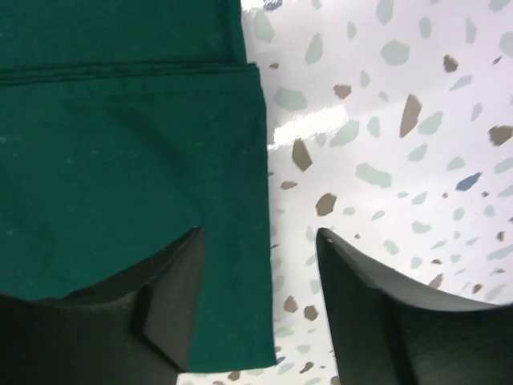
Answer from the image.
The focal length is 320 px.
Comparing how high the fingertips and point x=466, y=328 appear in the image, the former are higher.
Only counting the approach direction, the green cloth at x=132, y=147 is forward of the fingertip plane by 6 centimetres.
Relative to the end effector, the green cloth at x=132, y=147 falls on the left.
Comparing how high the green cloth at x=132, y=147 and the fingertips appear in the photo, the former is higher.
